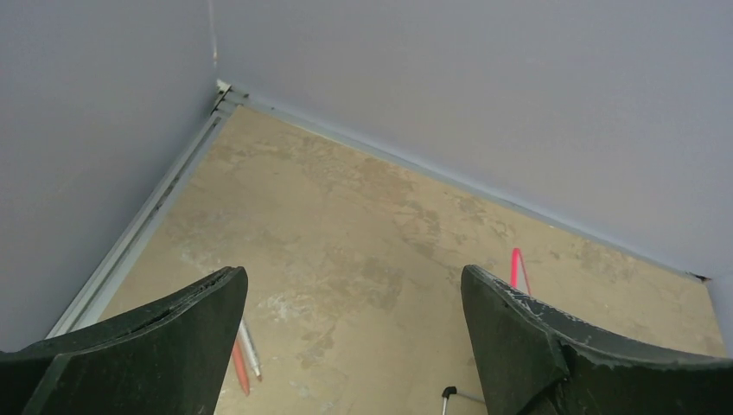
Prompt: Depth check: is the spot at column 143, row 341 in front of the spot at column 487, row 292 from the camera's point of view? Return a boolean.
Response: true

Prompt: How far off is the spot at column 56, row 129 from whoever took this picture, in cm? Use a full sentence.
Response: The spot at column 56, row 129 has a depth from the camera of 38.7 centimeters.

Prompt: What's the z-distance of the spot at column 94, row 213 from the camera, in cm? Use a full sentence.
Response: From the look of it, the spot at column 94, row 213 is 49.9 centimeters from the camera.

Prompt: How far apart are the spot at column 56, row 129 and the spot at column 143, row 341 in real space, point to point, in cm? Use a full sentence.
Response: Measured in 3D, the distance from the spot at column 56, row 129 to the spot at column 143, row 341 is 43.3 centimeters.

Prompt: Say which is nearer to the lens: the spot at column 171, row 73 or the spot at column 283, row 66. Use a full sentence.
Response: Of the spot at column 171, row 73 and the spot at column 283, row 66, the shallower in depth is the spot at column 171, row 73.

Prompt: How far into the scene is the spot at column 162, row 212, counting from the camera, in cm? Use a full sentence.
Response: The spot at column 162, row 212 sits 58.0 centimeters from the camera.

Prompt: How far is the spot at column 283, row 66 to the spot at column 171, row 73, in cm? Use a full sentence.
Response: The spot at column 171, row 73 lies at a distance from the spot at column 283, row 66 of about 18.8 centimeters.

